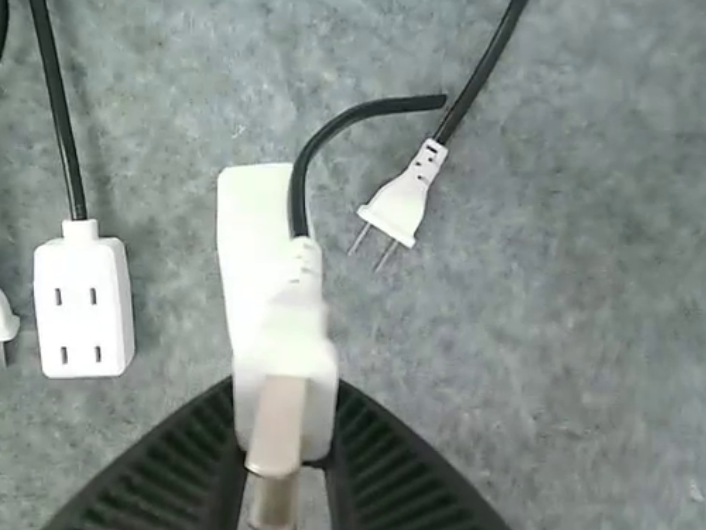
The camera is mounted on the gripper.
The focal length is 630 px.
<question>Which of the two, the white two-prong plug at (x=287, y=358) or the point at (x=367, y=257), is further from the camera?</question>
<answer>The point at (x=367, y=257)</answer>
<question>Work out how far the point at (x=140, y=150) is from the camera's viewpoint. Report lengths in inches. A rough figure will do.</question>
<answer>About 9 in</answer>
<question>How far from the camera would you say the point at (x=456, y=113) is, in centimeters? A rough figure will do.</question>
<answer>About 25 cm</answer>
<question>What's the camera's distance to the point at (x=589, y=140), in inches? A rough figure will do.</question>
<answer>About 10 in</answer>
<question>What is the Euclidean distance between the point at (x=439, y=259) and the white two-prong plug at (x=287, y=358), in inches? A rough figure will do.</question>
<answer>About 6 in</answer>
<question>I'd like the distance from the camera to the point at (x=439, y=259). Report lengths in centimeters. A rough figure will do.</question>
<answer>About 26 cm</answer>
